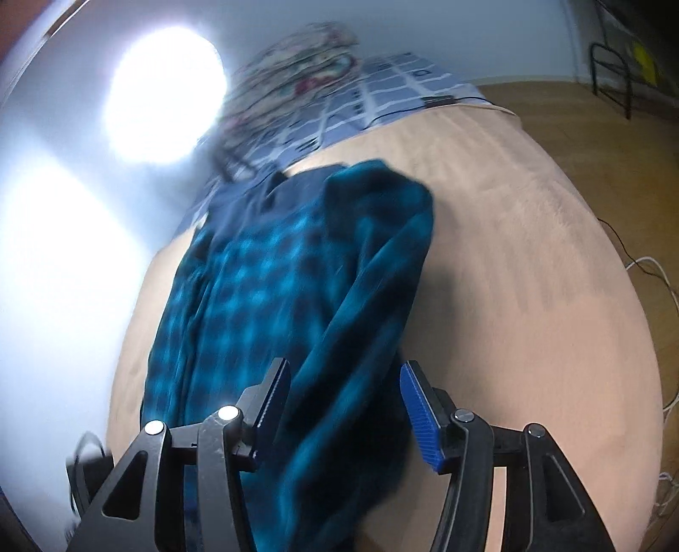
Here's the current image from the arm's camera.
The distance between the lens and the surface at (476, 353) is 18.3 centimetres.
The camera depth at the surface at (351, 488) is 16.2 centimetres.
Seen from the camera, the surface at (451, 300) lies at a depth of 21.2 centimetres.
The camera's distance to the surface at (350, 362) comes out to 19.2 centimetres.
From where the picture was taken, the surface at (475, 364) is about 17.9 centimetres away.
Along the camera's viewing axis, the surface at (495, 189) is 24.9 centimetres out.
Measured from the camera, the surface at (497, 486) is 12.0 centimetres away.
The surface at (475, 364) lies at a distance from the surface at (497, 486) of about 10.1 centimetres.
